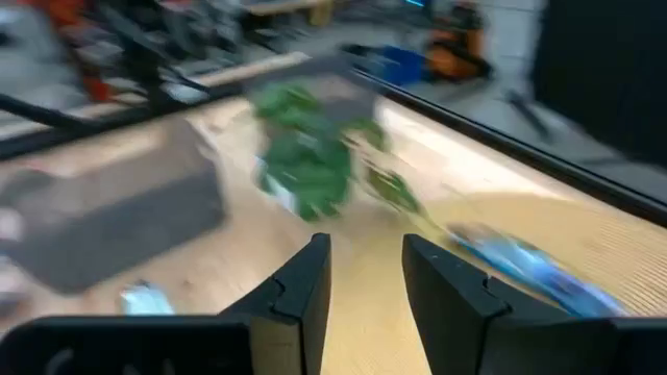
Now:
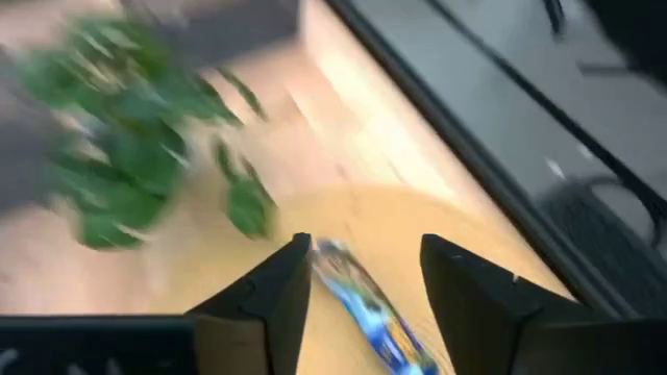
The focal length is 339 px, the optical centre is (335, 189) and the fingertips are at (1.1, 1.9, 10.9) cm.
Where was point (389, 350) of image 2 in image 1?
[566, 282]
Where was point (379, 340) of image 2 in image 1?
[549, 275]
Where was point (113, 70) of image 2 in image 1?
[300, 106]
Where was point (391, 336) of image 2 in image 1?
[563, 271]
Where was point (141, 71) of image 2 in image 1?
[311, 109]
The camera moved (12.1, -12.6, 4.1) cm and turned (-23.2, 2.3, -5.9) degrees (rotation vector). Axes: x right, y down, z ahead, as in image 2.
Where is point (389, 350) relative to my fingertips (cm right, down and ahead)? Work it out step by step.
Match in image 1: (566, 282)
Lens distortion: small
Corrected for the turn = (566, 282) rotated by (23.2, -2.3, 5.9) degrees = (535, 163)
Shift in y = 163 − 350 = -187 px
Pixels from centre = 163 − 189 = -26 px
Depth = (focal length × move down − pixels from centre × move ahead) / shift = (339 × (-12.6) − (-26) × 4.1) / (-187) = (-4271.4 − (-106.6)) / (-187) = -4164.8 / (-187) = 22.3 cm
Right of the camera = (x − centre x) × depth / focal length = (389 − 335) × 22.3 / 339 = 3.6 cm
Down from the camera = (y − centre y) × depth / focal length = (350 − 189) × 22.3 / 339 = 10.6 cm
Offset = (right, down, depth) − fingertips = (3.6, 10.6, 22.3) − (1.1, 1.9, 10.9) = (2.5, 8.7, 11.4) cm
Is that point where the fingertips would close? no
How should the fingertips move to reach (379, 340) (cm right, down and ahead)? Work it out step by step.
Match in image 1: (549, 275)
Lens distortion: small
Corrected for the turn = (549, 275) rotated by (23.2, -2.3, 5.9) degrees = (522, 155)
Shift in y = 155 − 340 = -185 px
Pixels from centre = 155 − 189 = -34 px
Depth = (focal length × move down − pixels from centre × move ahead) / shift = (339 × (-12.6) − (-34) × 4.1) / (-185) = (-4271.4 − (-139.4)) / (-185) = -4132 / (-185) = 22.3 cm
Right of the camera = (x − centre x) × depth / focal length = (379 − 335) × 22.3 / 339 = 2.9 cm
Down from the camera = (y − centre y) × depth / focal length = (340 − 189) × 22.3 / 339 = 9.9 cm
Offset = (right, down, depth) − fingertips = (2.9, 9.9, 22.3) − (1.1, 1.9, 10.9) = (1.8, 8.0, 11.4) cm
Is that point where the fingertips would close? no
